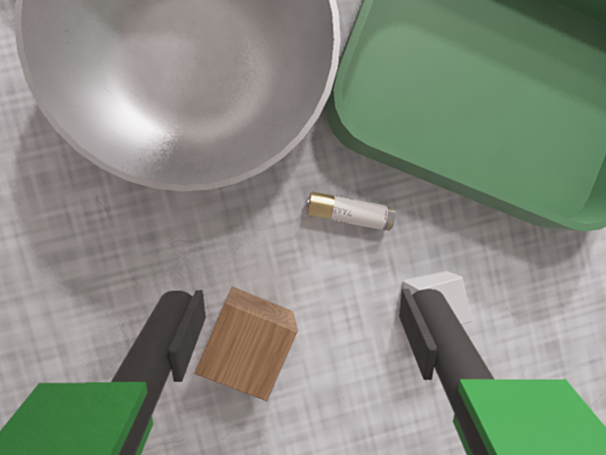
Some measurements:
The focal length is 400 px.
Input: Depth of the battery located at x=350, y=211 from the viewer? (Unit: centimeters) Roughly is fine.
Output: Approximately 23 centimeters.
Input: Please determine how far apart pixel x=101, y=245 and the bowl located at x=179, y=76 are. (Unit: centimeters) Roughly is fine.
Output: Approximately 11 centimeters.
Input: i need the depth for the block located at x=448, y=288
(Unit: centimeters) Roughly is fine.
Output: Approximately 22 centimeters.
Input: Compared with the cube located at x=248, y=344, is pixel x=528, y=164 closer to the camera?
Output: No.
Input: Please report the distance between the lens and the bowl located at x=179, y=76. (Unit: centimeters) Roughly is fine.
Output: Approximately 23 centimeters.
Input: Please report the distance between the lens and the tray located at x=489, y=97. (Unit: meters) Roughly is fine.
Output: Approximately 0.24 meters.
